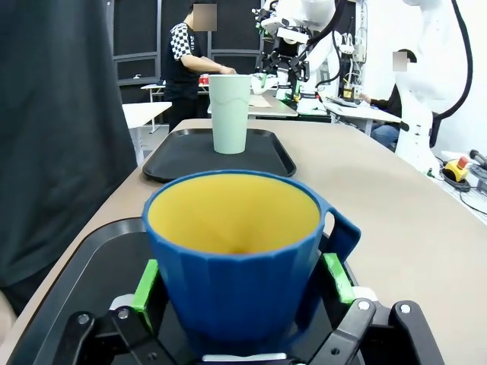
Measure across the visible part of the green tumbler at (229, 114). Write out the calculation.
Physical size ≈ 7.2 cm
Endpoints: (211, 114), (247, 114)
Size in the image = 247 − 211 = 36 px
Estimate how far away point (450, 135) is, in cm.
238.9
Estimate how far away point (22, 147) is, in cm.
24.2
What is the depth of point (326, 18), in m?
0.634
